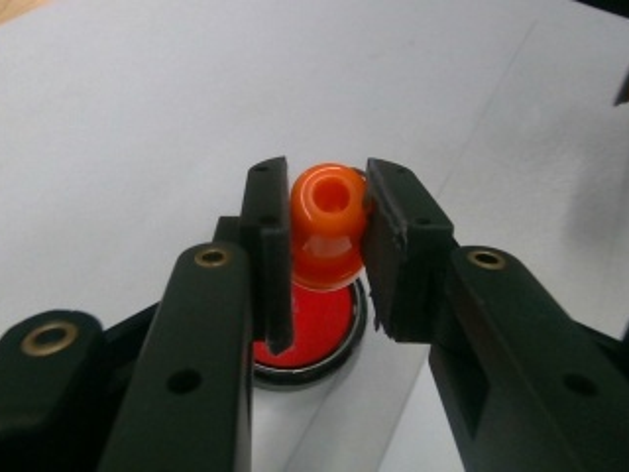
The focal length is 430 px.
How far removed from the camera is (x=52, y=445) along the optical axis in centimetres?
4.5

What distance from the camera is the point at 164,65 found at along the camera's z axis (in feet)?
0.875

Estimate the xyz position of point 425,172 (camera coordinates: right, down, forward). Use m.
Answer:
(0.063, -0.036, 0.245)

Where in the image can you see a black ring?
(311, 329)

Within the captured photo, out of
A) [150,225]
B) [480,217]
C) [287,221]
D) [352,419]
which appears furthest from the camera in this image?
[480,217]

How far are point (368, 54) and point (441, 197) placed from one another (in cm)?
13.1

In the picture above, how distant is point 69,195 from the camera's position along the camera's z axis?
0.667ft

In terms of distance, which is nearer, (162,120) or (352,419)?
(352,419)

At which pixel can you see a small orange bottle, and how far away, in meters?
(327, 221), 0.101 meters

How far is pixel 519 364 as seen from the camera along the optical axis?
0.054 meters

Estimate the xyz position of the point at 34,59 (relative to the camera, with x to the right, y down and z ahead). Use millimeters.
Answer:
(-172, -108, 253)

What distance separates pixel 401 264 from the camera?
80mm

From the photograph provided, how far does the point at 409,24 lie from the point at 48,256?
0.298 m

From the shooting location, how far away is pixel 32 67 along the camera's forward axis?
0.249 metres

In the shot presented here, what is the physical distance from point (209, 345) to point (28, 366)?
0.073 ft

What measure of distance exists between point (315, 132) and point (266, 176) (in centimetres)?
16.4

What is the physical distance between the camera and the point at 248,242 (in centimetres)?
7.8

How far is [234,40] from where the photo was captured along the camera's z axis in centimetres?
29.2
